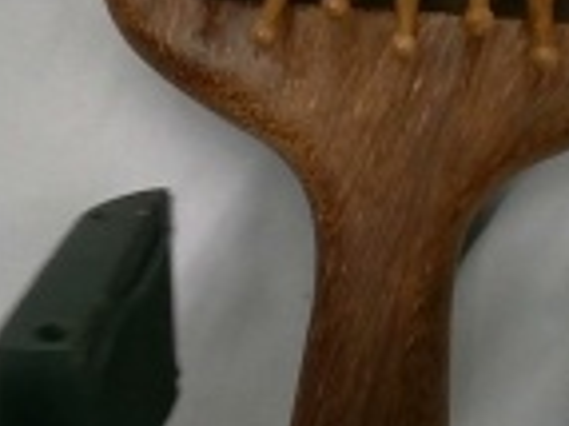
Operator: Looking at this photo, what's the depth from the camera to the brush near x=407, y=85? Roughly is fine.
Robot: Roughly 11 cm.
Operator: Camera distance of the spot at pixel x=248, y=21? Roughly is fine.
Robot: About 10 cm from the camera.
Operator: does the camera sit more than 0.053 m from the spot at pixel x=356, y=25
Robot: yes
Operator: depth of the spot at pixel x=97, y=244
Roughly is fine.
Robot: About 9 cm from the camera.
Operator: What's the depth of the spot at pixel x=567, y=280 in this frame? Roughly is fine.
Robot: I'd estimate 12 cm.
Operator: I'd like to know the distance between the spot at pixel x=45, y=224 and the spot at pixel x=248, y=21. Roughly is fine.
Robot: Looks like 5 cm.
